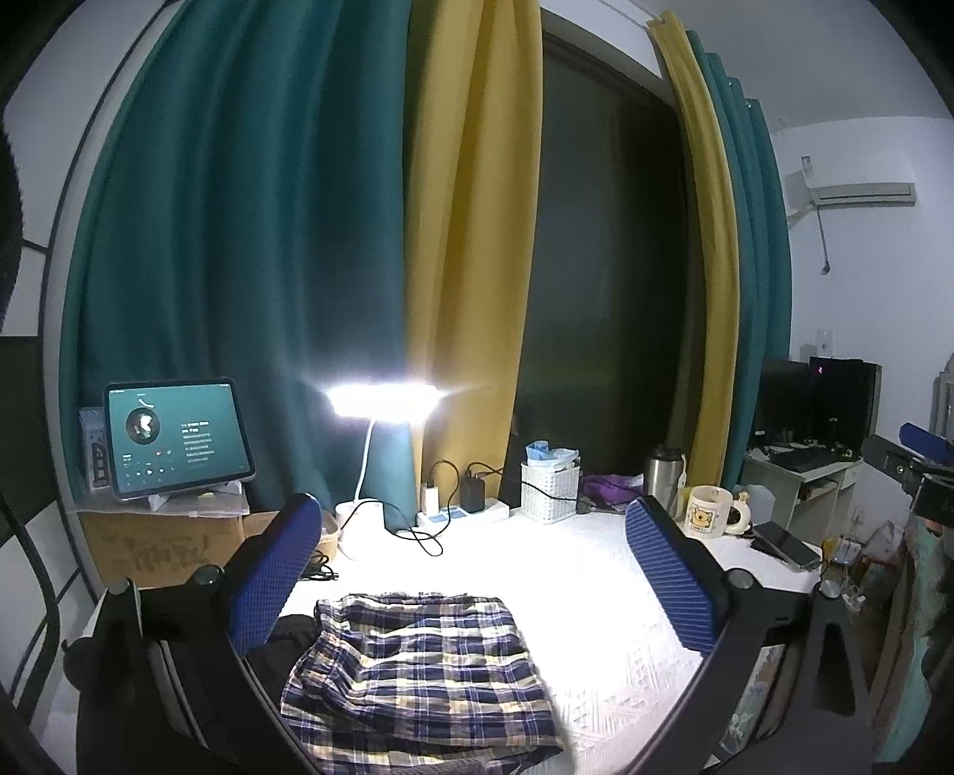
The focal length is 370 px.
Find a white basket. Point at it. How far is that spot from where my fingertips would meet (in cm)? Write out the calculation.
Where the fingertips would meet: pixel (472, 492), depth: about 13.1 cm
White basket: pixel (544, 510), depth: about 71.5 cm
Forward = object depth - fingertip depth = 71.5 - 13.1 = 58.4 cm
Right of the fingertips: about 14.7 cm
Down from the fingertips: about 19.7 cm
Total distance = sqrt(forward^2 + right^2 + down^2) = sqrt(58.4^2 + 14.7^2 + 19.7^2) = 63.4 cm
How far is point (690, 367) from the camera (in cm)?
93.0
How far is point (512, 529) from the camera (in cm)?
69.9
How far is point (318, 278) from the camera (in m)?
0.521
